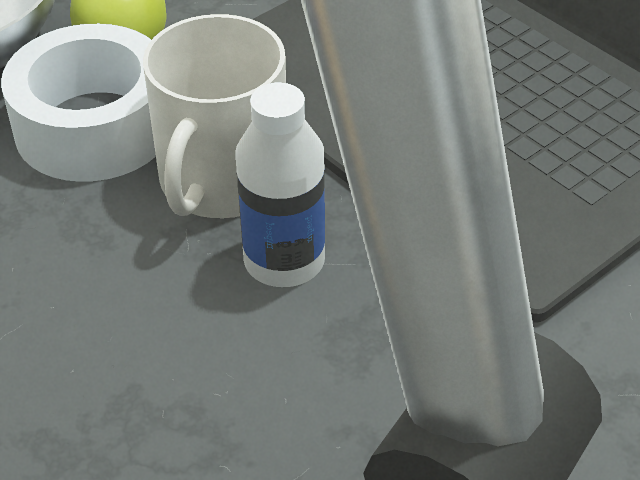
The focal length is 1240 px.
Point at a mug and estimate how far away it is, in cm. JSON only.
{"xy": [206, 125], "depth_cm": 75.0}
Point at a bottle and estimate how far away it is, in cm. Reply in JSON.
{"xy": [281, 189], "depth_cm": 70.5}
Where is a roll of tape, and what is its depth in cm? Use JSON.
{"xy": [69, 76], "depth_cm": 87.9}
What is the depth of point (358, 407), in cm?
70.2
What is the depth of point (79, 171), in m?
0.825
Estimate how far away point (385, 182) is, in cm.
43.6
